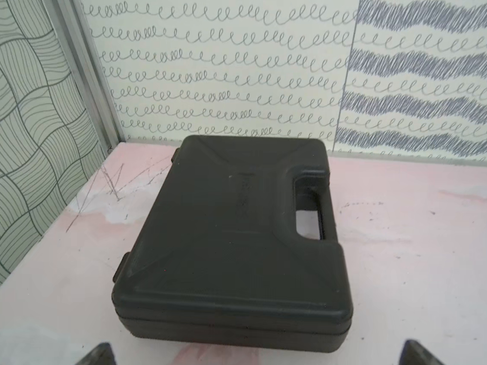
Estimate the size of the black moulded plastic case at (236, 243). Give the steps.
Actual size ≈ 22.2 cm
Edge pixels: (229, 344), (244, 137)
Size in the image = √((244 - 229)² + (344 - 137)²) = 208 px
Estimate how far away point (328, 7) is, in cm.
36.9
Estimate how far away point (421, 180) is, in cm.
41.2
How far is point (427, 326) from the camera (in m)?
0.263
